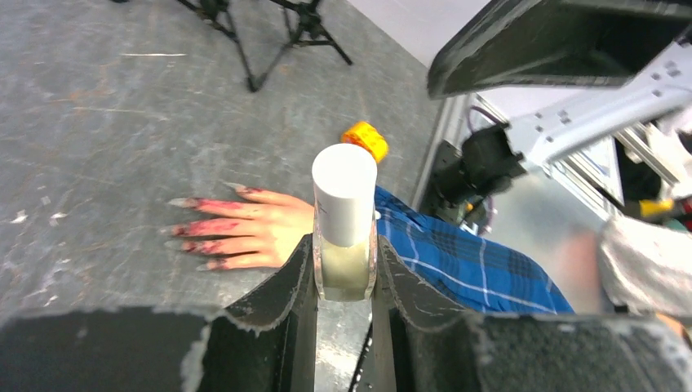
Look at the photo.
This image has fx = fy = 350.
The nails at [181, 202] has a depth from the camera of 14.3 inches.
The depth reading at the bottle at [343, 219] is 3.5 inches.
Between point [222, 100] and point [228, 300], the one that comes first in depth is point [228, 300].
